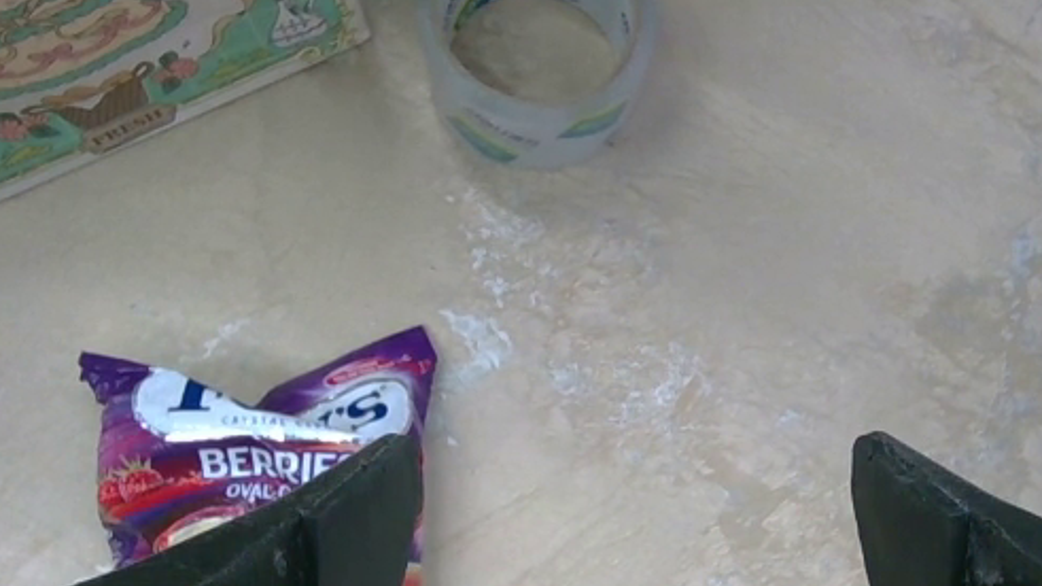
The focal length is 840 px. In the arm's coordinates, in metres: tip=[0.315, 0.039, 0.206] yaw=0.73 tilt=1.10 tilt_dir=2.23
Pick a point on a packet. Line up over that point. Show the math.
Packet: at (189, 457)
Where the gripper would land: (571, 496)
Offset right in the picture ≈ -0.129 m
Offset up in the picture ≈ 0.010 m
Picture right, in the arm's axes = (cos(yaw), sin(yaw)) = (cos(0.73), sin(0.73)) = (0.745, 0.667)
Picture up, in the arm's axes = (-sin(yaw), cos(yaw)) = (-0.667, 0.745)
Move = offset right × picture right + offset up × picture up = -0.129 × (0.745, 0.667) + 0.010 × (-0.667, 0.745) = (-0.103, -0.079) m
Goal = tip + move = (0.315, 0.039) + (-0.103, -0.079) = (0.212, -0.040) m
Length of the move = √((-0.103)² + (-0.079)²) = 0.130 m
Lined up before moving (within 0.02 m)? 0.130 ≥ 0.02, so no
